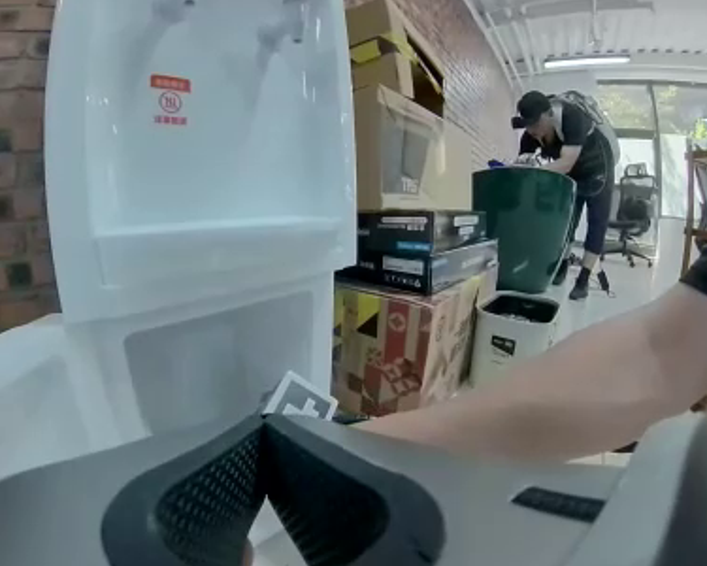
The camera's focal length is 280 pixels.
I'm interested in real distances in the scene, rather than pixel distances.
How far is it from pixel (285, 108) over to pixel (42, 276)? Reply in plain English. Approximately 47.9 cm.
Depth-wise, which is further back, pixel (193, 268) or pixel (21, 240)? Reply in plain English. Probably pixel (21, 240).
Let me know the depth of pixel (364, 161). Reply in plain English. 47.7 cm from the camera.
